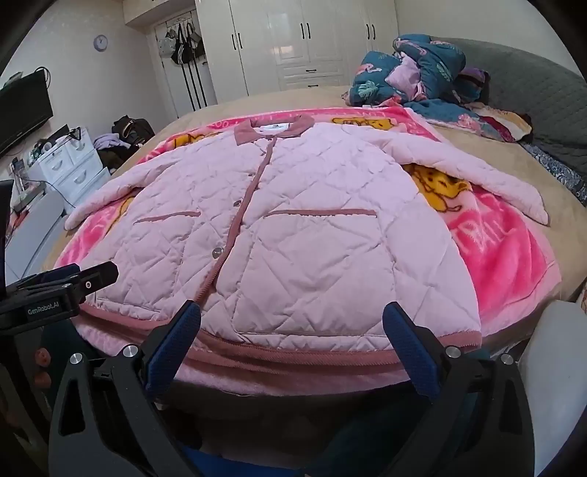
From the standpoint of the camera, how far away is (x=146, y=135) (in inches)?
69.76

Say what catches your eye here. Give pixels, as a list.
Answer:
- tan bed [543, 173]
- grey headboard [532, 95]

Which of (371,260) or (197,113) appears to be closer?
(371,260)

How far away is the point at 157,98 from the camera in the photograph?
243.4 centimetres

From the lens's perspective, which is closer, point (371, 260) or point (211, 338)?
point (211, 338)

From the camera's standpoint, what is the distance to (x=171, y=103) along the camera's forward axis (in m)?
2.680

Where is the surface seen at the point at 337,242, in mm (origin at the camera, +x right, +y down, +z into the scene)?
(48, 2, 235)

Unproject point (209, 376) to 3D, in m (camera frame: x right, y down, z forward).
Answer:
(-0.085, 0.141, 0.192)

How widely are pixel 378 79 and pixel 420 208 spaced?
943 mm

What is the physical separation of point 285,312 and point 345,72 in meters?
2.962

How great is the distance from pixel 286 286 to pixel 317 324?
1.79 inches

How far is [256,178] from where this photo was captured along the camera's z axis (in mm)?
391

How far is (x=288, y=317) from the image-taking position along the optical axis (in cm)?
18.4

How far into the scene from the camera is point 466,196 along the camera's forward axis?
0.283m

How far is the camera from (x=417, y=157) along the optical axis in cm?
36.1

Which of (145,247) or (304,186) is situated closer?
(145,247)

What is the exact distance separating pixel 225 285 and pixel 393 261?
0.171 m

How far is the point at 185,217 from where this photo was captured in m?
0.311
